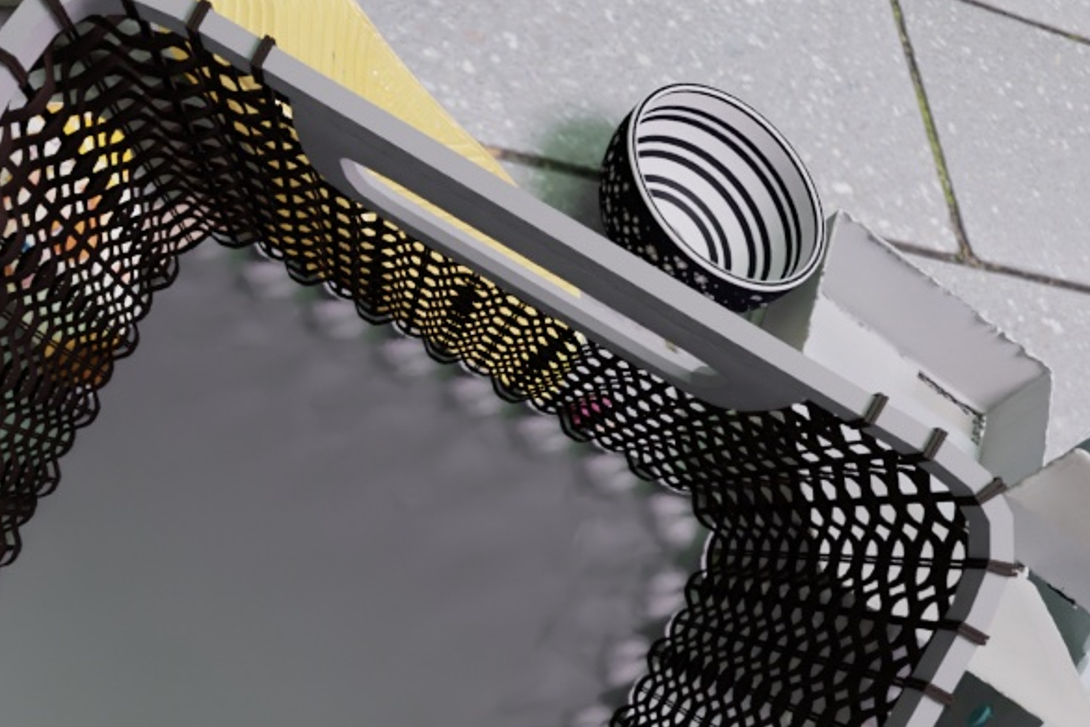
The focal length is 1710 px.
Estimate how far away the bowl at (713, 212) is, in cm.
86.4
